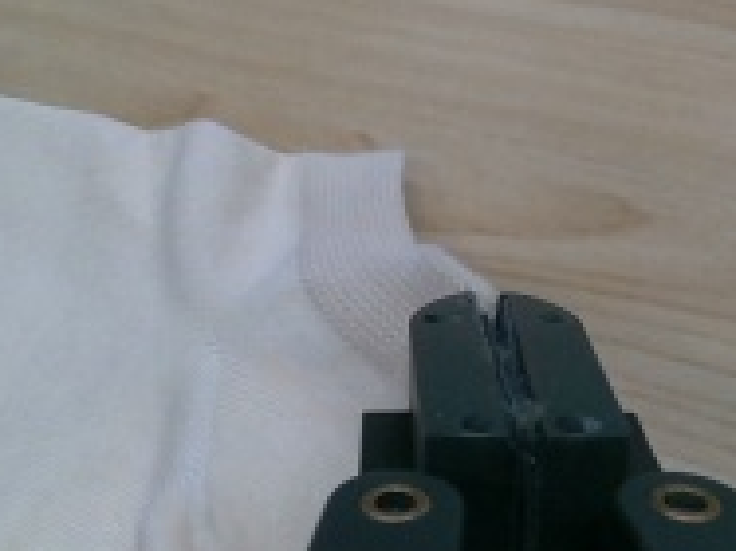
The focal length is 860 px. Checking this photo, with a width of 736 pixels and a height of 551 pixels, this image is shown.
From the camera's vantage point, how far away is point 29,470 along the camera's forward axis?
0.137 meters

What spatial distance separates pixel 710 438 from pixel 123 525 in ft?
0.283

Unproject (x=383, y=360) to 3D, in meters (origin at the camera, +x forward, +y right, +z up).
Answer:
(0.114, 0.002, -0.011)

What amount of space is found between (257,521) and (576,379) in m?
0.045

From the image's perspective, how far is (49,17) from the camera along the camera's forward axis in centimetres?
21.4

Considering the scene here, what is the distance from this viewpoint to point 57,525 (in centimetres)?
13.0

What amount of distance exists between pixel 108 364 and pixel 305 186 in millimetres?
45

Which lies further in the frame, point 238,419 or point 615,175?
point 615,175

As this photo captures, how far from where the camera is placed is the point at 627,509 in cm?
6.8

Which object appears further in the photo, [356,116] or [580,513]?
[356,116]

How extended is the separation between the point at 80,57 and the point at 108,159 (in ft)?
0.142

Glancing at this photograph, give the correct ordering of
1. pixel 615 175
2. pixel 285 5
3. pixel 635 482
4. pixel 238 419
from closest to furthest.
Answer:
pixel 635 482 < pixel 238 419 < pixel 615 175 < pixel 285 5

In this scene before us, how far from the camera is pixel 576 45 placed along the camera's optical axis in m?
0.170

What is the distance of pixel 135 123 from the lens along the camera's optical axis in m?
0.183

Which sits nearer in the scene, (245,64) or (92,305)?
(92,305)

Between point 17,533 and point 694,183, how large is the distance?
123 mm

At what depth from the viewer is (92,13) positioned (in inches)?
8.29

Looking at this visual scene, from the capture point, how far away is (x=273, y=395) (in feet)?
0.388

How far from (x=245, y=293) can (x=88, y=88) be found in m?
0.083

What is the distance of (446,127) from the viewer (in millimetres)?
163

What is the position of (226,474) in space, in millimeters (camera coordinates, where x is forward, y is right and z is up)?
(112, -18, -26)

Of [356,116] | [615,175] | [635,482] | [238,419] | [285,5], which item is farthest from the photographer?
[285,5]

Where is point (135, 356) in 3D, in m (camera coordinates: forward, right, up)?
(0.136, -0.036, -0.013)
